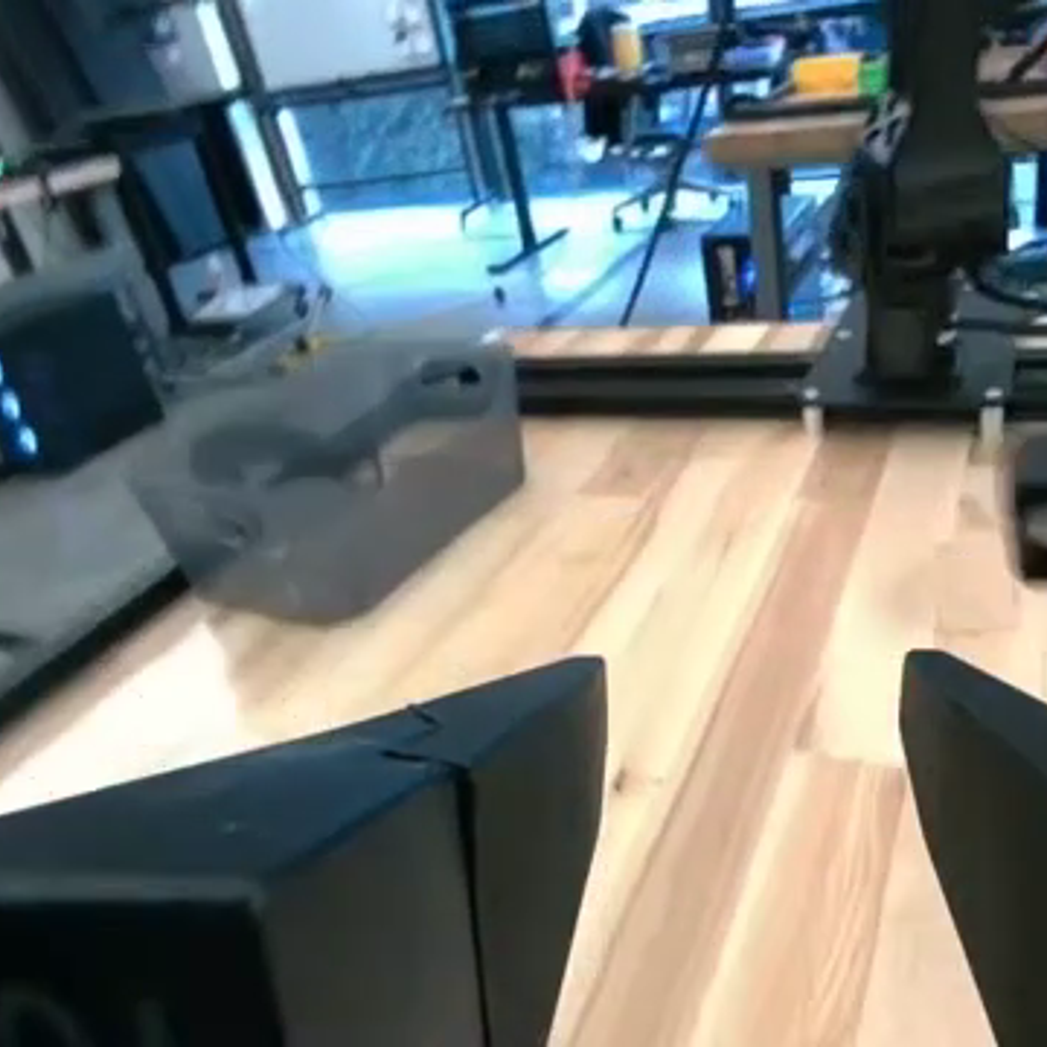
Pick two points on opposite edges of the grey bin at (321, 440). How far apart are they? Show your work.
True size ~ 20.1 cm
Edges: (168, 545), (516, 421)
Size in pixels = sqrt((516 - 168)**2 + (545 - 421)**2) = 369 px
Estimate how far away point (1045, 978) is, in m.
0.073
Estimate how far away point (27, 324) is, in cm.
298.9
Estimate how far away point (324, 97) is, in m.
4.777
